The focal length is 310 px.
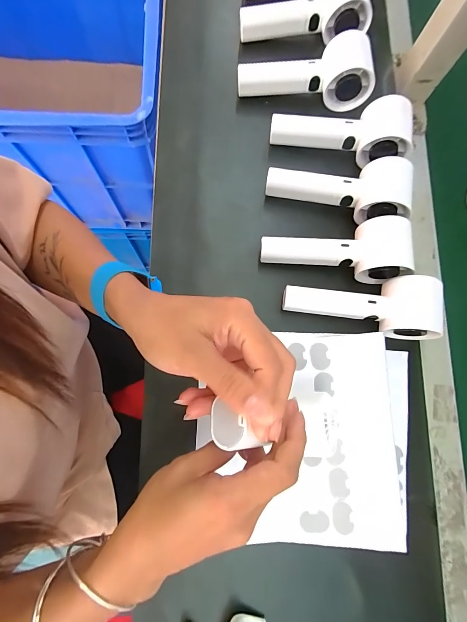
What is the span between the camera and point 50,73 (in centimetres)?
87.9

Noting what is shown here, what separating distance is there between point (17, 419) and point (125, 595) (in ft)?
0.426

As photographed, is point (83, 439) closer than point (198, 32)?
Yes

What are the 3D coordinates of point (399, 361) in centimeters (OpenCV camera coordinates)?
(17.8, 5.4, 33.1)

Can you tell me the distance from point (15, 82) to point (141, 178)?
2.164ft

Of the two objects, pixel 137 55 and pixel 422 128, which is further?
pixel 137 55

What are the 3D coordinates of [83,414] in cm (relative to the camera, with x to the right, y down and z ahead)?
(-19.0, 13.2, 38.4)

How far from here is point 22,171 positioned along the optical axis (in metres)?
0.272

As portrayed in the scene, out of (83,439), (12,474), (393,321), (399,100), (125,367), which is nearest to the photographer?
(12,474)

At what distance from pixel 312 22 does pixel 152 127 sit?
0.838ft

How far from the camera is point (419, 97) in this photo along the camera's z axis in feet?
1.314

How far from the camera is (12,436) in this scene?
0.636 ft

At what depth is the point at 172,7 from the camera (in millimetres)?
436

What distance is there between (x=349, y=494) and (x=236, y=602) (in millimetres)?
153

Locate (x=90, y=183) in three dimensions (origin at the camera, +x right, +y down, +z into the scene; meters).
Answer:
(-0.276, -0.246, 0.598)

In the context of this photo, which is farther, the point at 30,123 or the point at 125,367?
the point at 125,367

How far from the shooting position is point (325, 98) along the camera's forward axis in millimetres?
394

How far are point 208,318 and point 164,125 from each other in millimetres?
316

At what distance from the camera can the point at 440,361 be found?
343 mm

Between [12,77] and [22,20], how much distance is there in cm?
15.6

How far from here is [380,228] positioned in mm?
321

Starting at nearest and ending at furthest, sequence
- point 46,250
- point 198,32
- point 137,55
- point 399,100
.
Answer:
point 46,250, point 399,100, point 198,32, point 137,55

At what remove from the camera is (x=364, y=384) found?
0.326 meters
